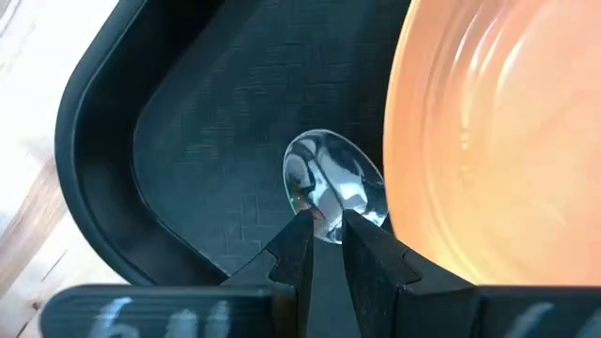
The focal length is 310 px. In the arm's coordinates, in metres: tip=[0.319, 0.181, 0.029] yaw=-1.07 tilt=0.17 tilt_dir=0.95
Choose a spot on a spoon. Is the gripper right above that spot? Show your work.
Spoon: pixel (333, 189)
Where the gripper would land: (330, 201)
Offset right in the picture ≈ 0.002 m
Offset up in the picture ≈ 0.006 m
Picture right, in the arm's axes = (cos(yaw), sin(yaw)) = (cos(-1.07), sin(-1.07)) = (0.480, -0.877)
Picture up, in the arm's axes = (-sin(yaw), cos(yaw)) = (0.877, 0.480)
Move = offset right × picture right + offset up × picture up = 0.002 × (0.480, -0.877) + 0.006 × (0.877, 0.480) = (0.006, 0.001) m
Target = tip + move = (0.319, 0.181) + (0.006, 0.001) = (0.325, 0.182) m
Distance to move = √(0.006² + 0.001²) = 0.006 m
Lined up (within 0.02 m)? 0.006 < 0.02, so yes
